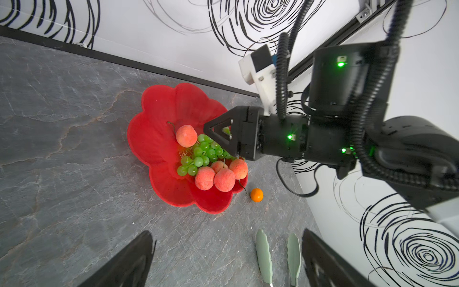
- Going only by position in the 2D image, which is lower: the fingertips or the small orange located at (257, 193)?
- The fingertips are lower in the 2D image.
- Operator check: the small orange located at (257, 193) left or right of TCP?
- Should be right.
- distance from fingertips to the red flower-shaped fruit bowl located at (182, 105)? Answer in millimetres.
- I'd put it at 308 millimetres.
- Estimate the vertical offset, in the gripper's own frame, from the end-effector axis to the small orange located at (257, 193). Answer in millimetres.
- Move 194 millimetres down.
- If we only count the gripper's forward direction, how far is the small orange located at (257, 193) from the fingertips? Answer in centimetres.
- 24.7 centimetres or so.
